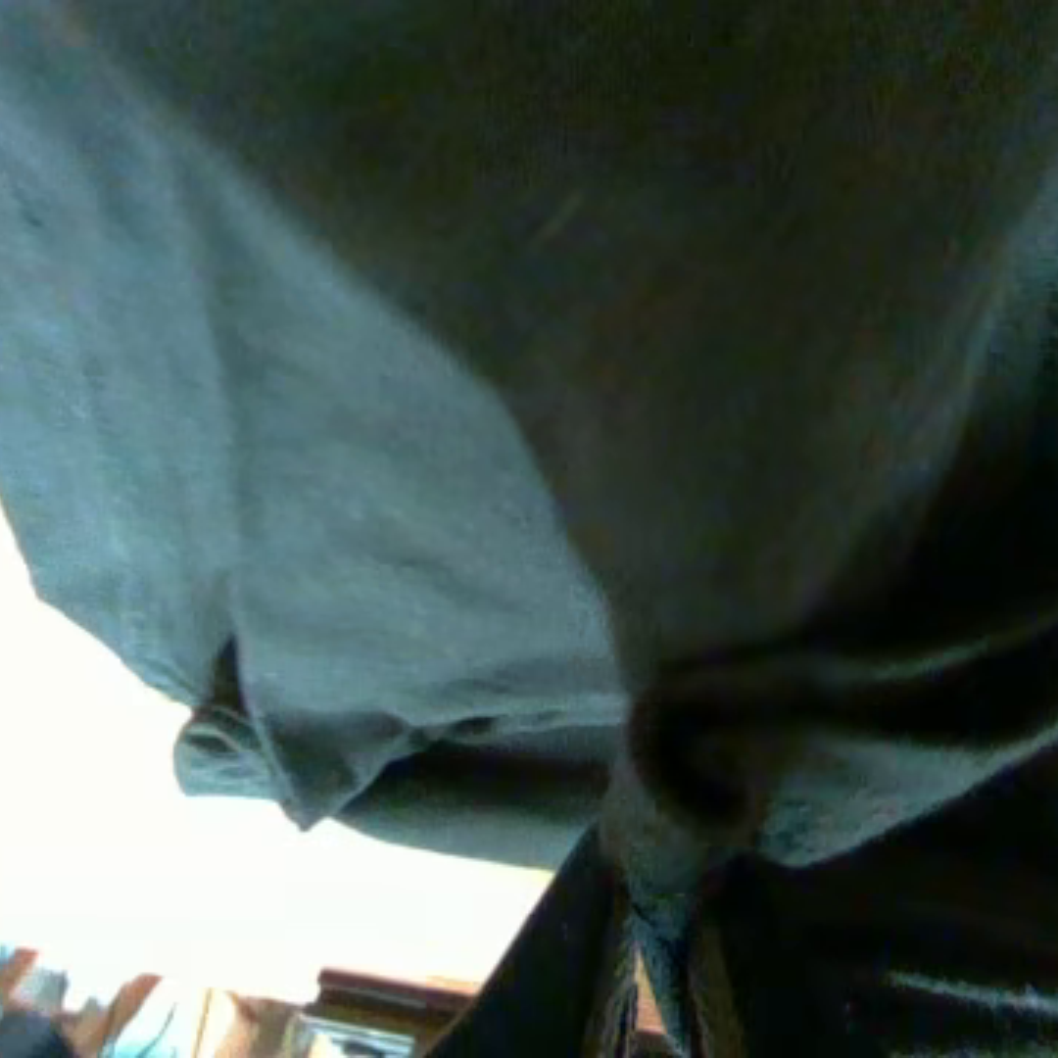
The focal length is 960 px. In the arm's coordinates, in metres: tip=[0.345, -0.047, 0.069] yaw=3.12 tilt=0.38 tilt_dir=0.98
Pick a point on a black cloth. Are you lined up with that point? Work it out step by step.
Black cloth: pixel (827, 307)
Where the gripper would land: (762, 427)
Error right in the image ≈ 0.007 m
Error up in the image ≈ 0.024 m
Image right, in the arm's axes = (cos(yaw), sin(yaw)) = (cos(3.12), sin(3.12)) = (-1.000, 0.022)
Image up, in the arm's axes = (-sin(yaw), cos(yaw)) = (-0.022, -1.000)
Move = error right * image right + error up * image up = 0.007 * (-1.000, 0.022) + 0.024 * (-0.022, -1.000) = (-0.008, -0.024) m
Goal = tip + move = (0.345, -0.047) + (-0.008, -0.024) = (0.337, -0.071) m
Distance to move = sqrt((-0.008)^2 + (-0.024)^2) = 0.025 m
Lined up (within 0.02 m)? 0.025 >= 0.02, so no
